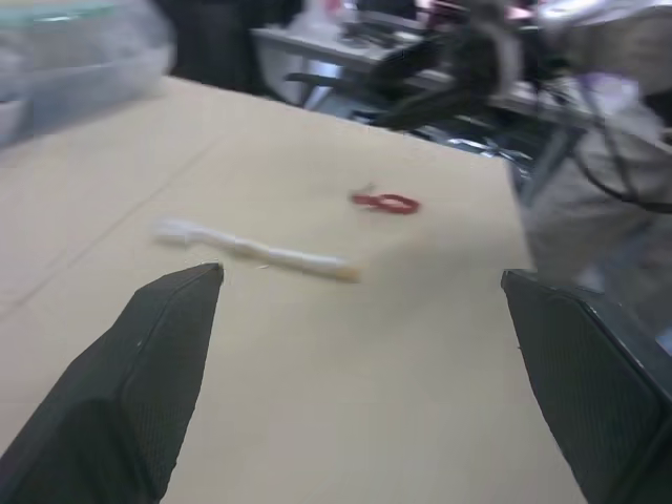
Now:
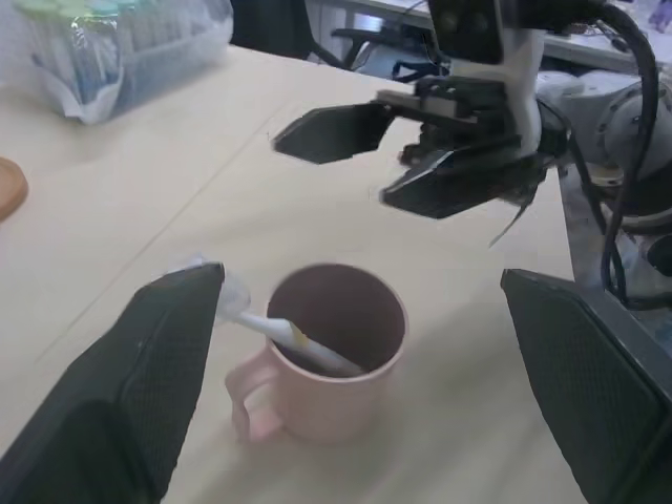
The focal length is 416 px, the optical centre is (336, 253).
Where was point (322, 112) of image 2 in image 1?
moved
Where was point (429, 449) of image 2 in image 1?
out of view
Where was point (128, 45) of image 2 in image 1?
[37, 62]
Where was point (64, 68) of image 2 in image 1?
out of view
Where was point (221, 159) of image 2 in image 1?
[140, 192]
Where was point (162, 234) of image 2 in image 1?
[48, 280]
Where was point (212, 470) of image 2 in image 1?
out of view
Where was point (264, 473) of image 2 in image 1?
out of view
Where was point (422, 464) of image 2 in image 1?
out of view
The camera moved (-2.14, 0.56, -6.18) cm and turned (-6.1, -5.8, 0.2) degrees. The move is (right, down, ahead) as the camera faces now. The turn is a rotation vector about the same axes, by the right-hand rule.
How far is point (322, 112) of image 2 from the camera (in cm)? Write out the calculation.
Same point in image 1: it moved, so can't triangulate
Depth by eye ≈ 20.3 cm
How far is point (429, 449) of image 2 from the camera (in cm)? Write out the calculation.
Same point in image 1: out of view, so can't triangulate
Depth by eye ≈ 27.4 cm
